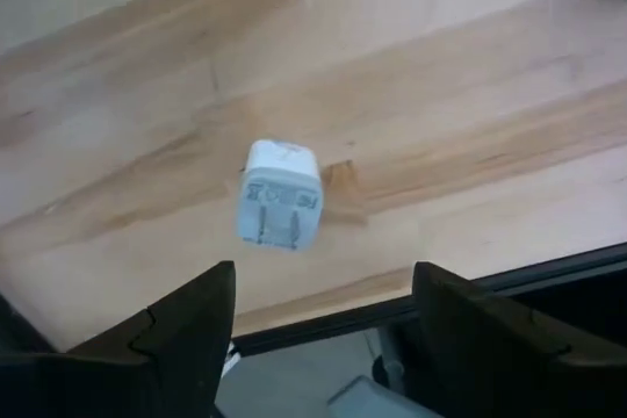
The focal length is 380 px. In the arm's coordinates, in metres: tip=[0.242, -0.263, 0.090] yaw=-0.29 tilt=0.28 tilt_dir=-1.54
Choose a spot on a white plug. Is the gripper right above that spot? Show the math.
White plug: pixel (280, 208)
Going straight down, the gripper lands at: (308, 197)
Offset right in the picture ≈ -0.011 m
Offset up in the picture ≈ -0.003 m
Picture right, in the arm's axes = (cos(yaw), sin(yaw)) = (cos(-0.29), sin(-0.29)) = (0.958, -0.286)
Picture up, in the arm's axes = (-sin(yaw), cos(yaw)) = (0.286, 0.958)
Move = offset right * picture right + offset up * picture up = -0.011 * (0.958, -0.286) + (-0.003) * (0.286, 0.958) = (-0.011, 0.000) m
Goal = tip + move = (0.242, -0.263) + (-0.011, 0.000) = (0.231, -0.263) m
Length of the move = sqrt((-0.011)^2 + 0.000^2) = 0.011 m
Lined up (within 0.02 m)? 0.011 < 0.02, so yes
